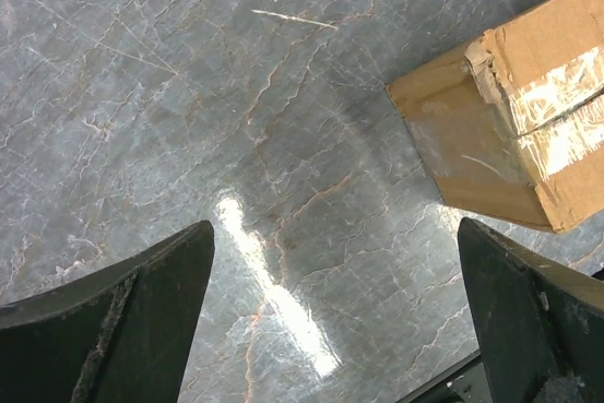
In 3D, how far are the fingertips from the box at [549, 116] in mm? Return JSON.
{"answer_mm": 139}
